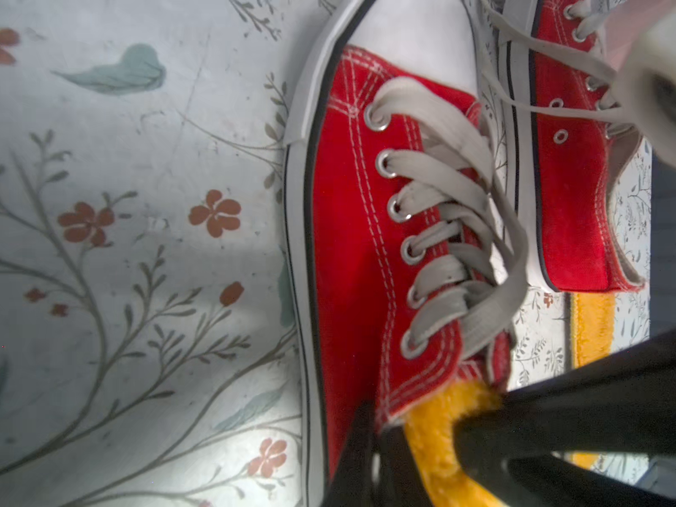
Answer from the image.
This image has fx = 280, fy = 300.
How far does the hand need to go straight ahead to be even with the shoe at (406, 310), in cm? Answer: 1.6 cm
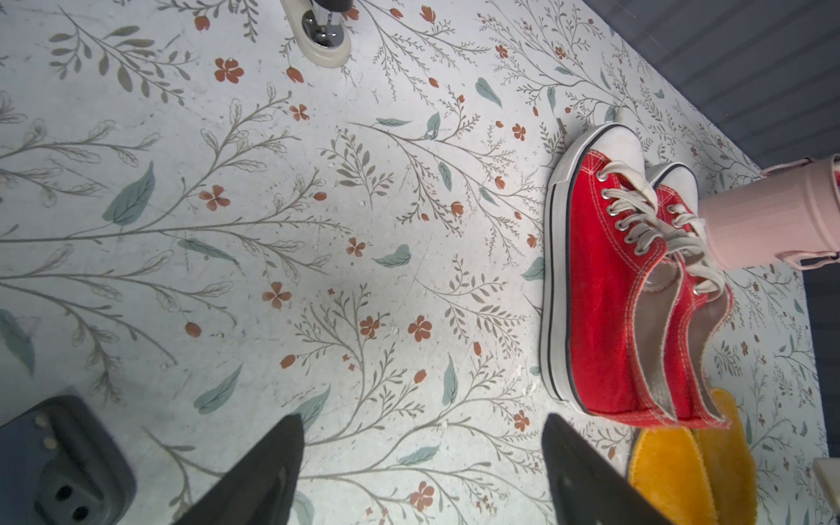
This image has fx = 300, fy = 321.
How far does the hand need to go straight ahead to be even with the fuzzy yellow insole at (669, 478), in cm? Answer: 9.7 cm
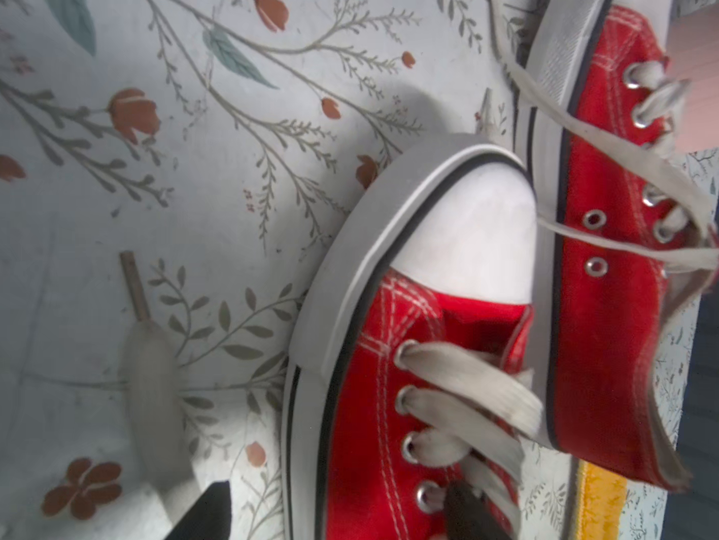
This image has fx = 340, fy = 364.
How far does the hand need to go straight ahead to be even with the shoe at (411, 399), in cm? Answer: 2.1 cm
